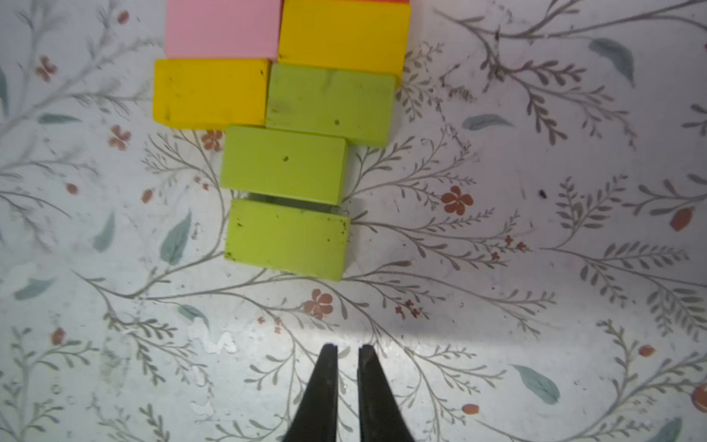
Operator: Camera distance of point x=476, y=376?
[A] 134 mm
[B] 81 mm
[C] 222 mm
Robot: [A]
Operator: Depth of point x=71, y=305 from the viewer?
[A] 153 mm
[B] 93 mm
Robot: [A]
Operator: Where along the depth axis is point x=129, y=271, counting from the camera?
[A] 149 mm
[B] 74 mm
Robot: [A]
Operator: Which one is farther, camera-wise: point x=222, y=396 or point x=332, y=241?
[A] point x=222, y=396
[B] point x=332, y=241
Robot: [A]
